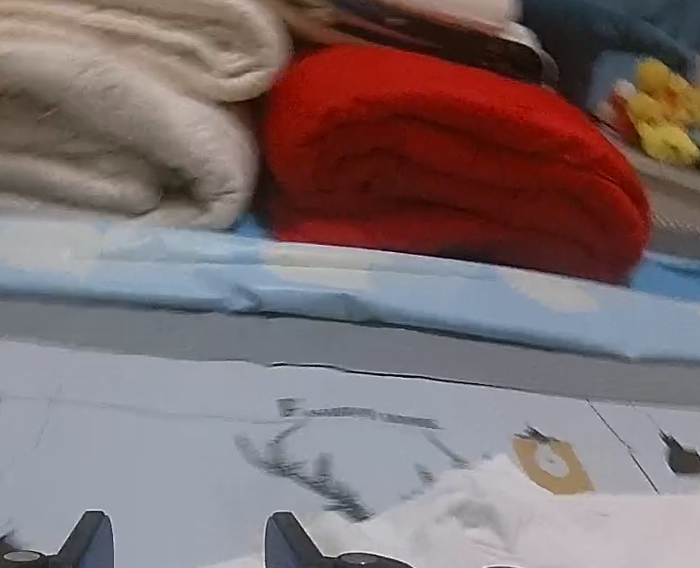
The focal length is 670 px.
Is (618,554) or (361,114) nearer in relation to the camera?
(618,554)

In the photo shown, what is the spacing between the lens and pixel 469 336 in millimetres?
673

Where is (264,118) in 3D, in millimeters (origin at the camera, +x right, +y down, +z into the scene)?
(-98, -203, 800)

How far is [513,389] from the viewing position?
0.590 m

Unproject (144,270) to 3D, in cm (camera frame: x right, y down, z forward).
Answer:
(-19.5, -1.5, 62.2)

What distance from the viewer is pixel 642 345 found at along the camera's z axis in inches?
28.79

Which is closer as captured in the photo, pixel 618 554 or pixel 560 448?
pixel 618 554

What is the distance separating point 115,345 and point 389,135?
40.5 centimetres

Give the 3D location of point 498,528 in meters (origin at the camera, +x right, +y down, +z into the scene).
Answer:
(0.101, 0.151, 0.404)

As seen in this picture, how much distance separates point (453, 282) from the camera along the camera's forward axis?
2.458 feet

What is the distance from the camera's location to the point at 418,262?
778 millimetres

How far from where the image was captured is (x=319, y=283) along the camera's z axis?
651 mm

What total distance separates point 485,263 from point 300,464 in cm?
50.6

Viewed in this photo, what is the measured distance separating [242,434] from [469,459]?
0.166 meters

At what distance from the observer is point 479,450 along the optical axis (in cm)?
48.4

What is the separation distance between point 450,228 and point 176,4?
42.2 cm

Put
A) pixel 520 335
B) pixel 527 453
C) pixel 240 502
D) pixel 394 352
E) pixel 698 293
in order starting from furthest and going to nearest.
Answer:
pixel 698 293 → pixel 520 335 → pixel 394 352 → pixel 527 453 → pixel 240 502

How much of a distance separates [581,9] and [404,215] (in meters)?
0.481

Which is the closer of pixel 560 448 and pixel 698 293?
pixel 560 448

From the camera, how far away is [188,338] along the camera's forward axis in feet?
1.790

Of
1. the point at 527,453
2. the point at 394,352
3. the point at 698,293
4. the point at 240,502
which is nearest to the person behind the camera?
the point at 240,502

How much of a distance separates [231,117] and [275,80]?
0.241 feet

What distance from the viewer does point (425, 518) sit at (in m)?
0.399
